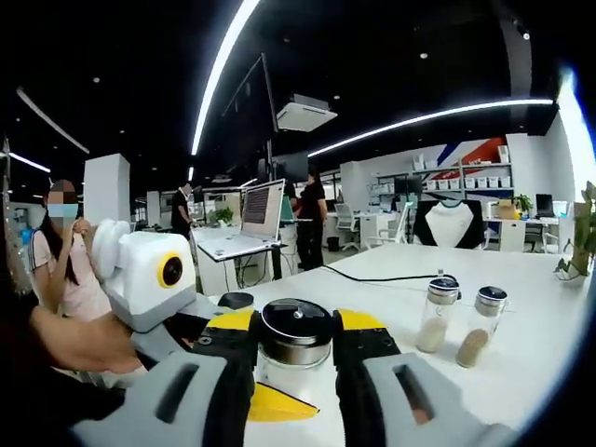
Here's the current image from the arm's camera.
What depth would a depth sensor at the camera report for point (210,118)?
3.19 m

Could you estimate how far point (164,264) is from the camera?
0.11 m

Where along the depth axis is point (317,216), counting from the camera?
2.21 m

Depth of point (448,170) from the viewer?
3.70 m

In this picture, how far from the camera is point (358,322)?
0.09 m

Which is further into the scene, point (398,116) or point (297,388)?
point (398,116)

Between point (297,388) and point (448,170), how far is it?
5.46 m

